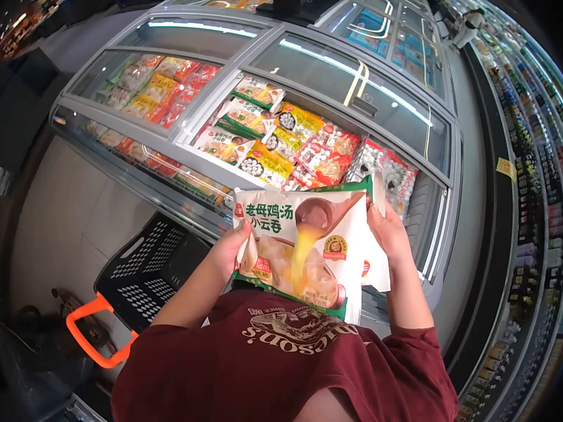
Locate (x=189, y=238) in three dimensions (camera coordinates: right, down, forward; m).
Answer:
(-0.538, 0.161, 1.190)

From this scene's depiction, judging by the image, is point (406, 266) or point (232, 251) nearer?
point (406, 266)

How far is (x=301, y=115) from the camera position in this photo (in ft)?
3.029

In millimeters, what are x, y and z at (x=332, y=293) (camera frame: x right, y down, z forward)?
(60, 94, 234)

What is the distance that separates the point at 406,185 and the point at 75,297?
2.128 meters

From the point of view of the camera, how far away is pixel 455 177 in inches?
21.60

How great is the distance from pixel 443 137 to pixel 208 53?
110.4 cm

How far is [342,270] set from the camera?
0.229m

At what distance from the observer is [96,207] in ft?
3.866

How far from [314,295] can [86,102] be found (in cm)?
88.7

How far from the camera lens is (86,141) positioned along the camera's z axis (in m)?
0.602

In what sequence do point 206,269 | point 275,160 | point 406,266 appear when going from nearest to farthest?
point 406,266, point 206,269, point 275,160

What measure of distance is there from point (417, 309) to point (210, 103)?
0.651 m

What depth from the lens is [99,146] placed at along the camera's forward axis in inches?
24.04

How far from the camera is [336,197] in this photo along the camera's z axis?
0.240m

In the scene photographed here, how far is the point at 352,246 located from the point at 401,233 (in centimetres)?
9.4

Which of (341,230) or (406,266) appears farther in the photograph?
(406,266)

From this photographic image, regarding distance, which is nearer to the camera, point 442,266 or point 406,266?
point 406,266

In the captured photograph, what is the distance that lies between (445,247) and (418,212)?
1.073ft

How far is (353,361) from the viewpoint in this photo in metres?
0.177

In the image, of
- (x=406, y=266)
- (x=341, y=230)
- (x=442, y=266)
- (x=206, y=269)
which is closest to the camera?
(x=341, y=230)

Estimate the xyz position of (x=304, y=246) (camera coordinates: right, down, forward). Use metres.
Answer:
(0.028, 0.042, 0.257)

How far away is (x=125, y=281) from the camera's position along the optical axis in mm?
759
